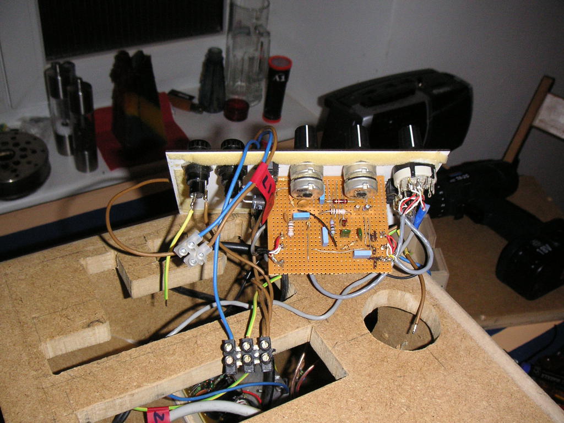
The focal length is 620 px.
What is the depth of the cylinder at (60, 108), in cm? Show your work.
Endpoints: (60, 61), (60, 154)
Real size ≈ 17.4 cm
Size in pixels = 154 − 61 = 93 px
Distance from the camera = focal length × real size / size in pixels = 620 × 17.4 / 93 = 116.0 cm
